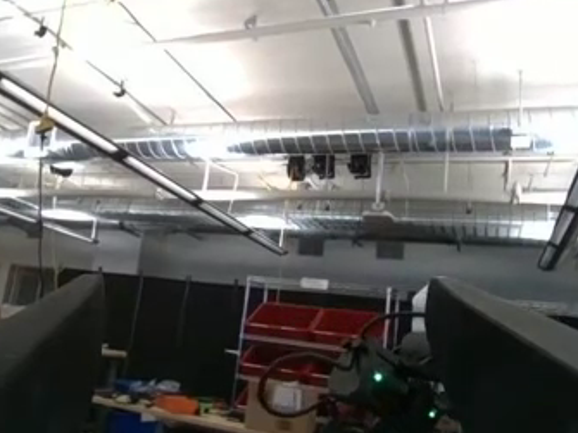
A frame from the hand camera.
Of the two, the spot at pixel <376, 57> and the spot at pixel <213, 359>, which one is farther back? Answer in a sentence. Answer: It would be the spot at pixel <213, 359>.
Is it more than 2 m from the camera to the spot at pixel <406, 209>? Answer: yes
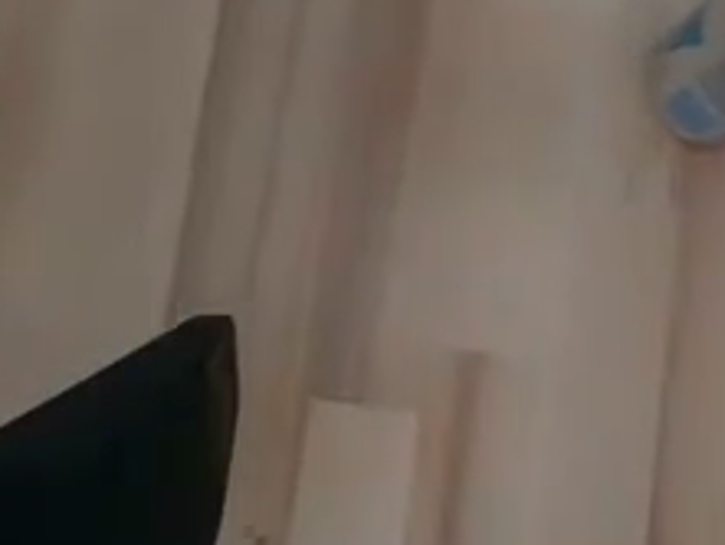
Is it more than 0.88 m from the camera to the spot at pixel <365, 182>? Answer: no
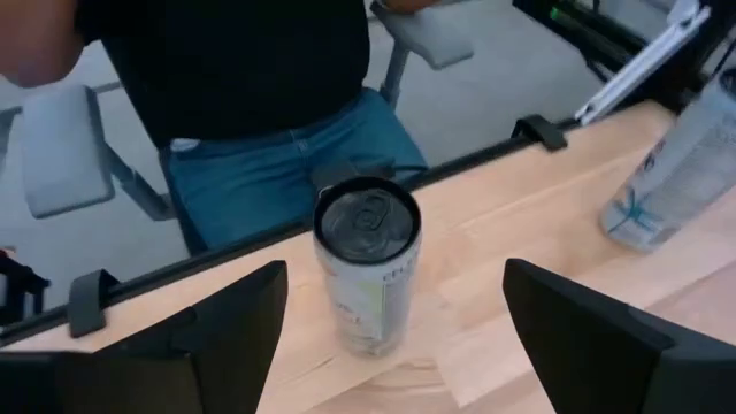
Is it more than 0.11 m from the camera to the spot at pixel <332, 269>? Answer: yes
